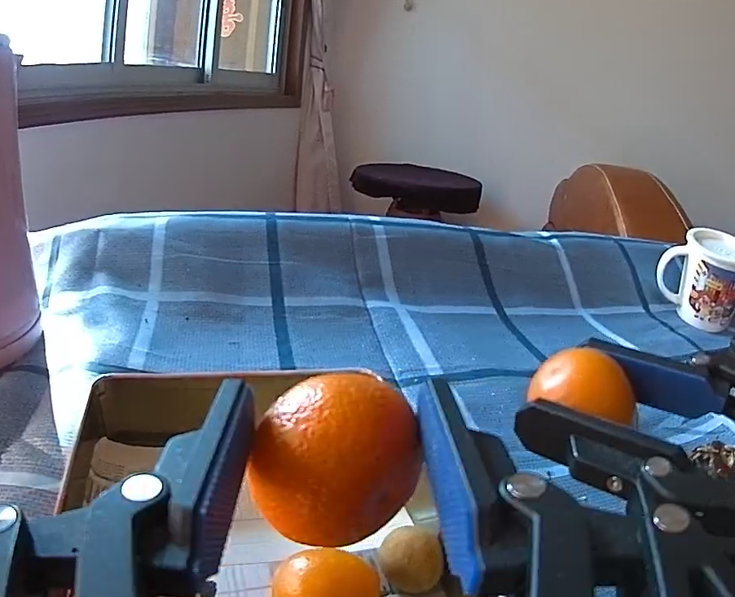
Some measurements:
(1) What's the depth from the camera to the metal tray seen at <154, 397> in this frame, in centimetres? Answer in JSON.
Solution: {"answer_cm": 23.7}
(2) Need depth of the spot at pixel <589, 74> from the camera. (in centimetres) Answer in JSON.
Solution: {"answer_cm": 218.1}
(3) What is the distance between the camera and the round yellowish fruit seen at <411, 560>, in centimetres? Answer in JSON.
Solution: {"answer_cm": 17.8}
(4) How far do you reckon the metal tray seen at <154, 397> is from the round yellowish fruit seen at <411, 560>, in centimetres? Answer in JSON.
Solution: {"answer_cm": 15.0}
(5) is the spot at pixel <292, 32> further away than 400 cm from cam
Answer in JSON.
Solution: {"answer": false}
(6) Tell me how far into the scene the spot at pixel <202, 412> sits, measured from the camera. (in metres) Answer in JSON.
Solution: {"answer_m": 0.250}
